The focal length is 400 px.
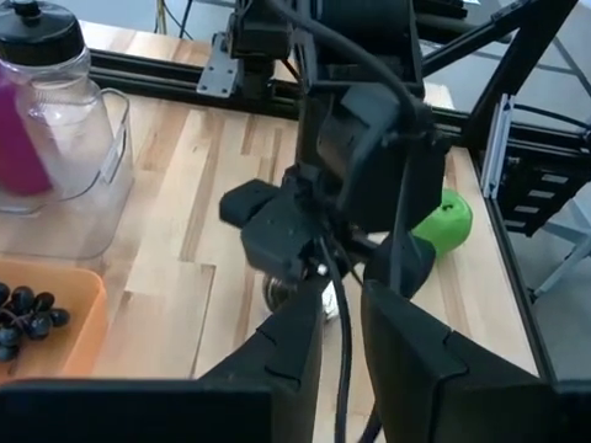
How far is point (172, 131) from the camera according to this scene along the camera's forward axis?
57.5 cm

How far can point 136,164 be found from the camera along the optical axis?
1.725 feet

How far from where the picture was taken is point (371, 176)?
217mm

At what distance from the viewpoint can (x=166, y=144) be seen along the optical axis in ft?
1.824

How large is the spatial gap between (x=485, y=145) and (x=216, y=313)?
494 mm

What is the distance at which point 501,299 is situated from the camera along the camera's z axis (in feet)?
1.563

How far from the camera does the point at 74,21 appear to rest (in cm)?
33.0

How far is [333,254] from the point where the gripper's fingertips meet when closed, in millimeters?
177

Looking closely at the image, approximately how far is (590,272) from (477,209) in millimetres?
1517

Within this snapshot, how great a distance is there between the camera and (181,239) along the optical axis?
1.526 ft

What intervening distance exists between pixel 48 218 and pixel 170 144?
0.179 meters

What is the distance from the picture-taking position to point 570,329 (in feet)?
4.851

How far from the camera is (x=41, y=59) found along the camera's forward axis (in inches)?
12.57

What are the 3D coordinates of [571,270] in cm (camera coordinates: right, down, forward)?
(119.2, 21.0, 166.5)

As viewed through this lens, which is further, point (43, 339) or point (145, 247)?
point (145, 247)

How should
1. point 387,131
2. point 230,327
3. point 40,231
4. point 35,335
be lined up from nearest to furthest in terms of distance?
point 387,131, point 35,335, point 230,327, point 40,231

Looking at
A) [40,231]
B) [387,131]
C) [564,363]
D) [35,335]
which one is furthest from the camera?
[564,363]

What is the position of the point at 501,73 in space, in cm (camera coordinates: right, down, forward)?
(29.4, -21.1, 55.7)

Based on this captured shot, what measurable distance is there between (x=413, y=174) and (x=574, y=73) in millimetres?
3466

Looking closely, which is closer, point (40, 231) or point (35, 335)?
point (35, 335)

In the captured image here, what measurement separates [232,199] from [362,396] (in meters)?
0.226

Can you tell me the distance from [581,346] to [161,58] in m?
1.676

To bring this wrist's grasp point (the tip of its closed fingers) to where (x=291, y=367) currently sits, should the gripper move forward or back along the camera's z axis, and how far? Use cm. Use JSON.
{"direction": "back", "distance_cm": 4.8}

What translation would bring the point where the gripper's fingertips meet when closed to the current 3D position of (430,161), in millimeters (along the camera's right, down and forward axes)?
(62, -54, 113)

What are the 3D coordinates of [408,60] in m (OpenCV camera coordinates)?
(0.074, -0.106, 0.260)

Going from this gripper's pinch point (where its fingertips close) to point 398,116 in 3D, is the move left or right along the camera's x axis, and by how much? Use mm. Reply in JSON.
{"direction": "right", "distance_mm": 41}

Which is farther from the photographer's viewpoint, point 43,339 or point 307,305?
point 43,339
